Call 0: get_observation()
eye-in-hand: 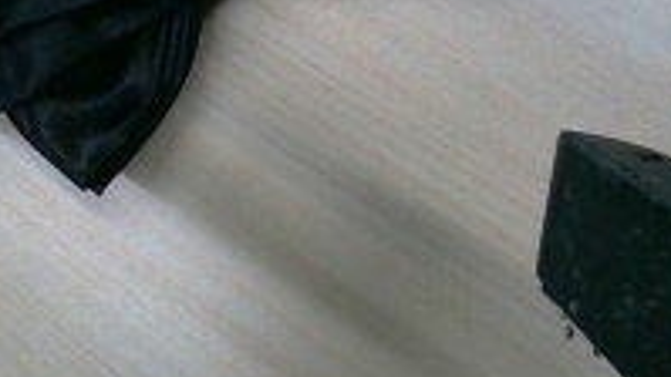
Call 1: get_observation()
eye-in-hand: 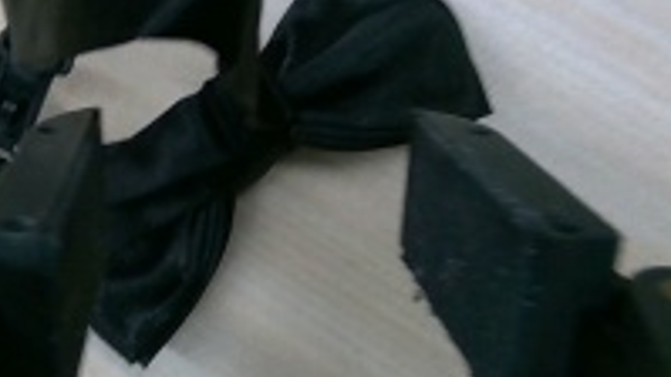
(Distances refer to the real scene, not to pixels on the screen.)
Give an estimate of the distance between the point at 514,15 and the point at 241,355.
about 96 mm
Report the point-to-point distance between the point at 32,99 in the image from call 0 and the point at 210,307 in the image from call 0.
about 54 mm
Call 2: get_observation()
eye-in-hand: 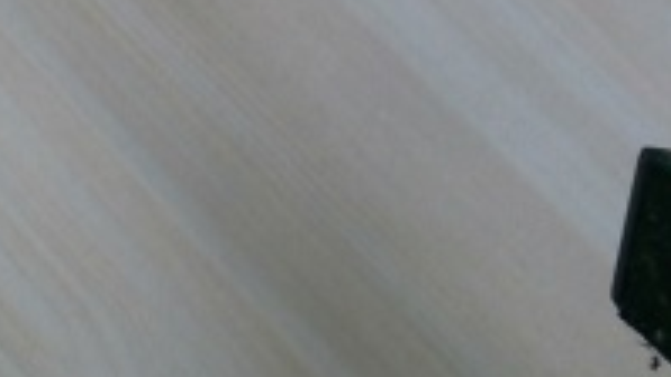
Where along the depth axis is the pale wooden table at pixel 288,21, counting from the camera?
about 216 mm
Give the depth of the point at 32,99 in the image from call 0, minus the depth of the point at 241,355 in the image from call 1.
-30 mm
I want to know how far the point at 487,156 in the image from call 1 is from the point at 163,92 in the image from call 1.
about 93 mm
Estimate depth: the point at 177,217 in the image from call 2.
about 207 mm
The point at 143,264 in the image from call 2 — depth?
about 205 mm
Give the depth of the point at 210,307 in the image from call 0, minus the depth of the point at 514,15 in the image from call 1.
-23 mm
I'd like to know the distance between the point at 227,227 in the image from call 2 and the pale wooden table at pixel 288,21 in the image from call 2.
about 63 mm
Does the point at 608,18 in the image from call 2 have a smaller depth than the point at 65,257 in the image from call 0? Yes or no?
no
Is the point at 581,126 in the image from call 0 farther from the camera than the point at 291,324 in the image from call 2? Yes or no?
no
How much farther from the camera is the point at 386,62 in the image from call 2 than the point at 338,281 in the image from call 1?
55 mm
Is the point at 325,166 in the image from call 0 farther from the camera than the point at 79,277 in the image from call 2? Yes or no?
no
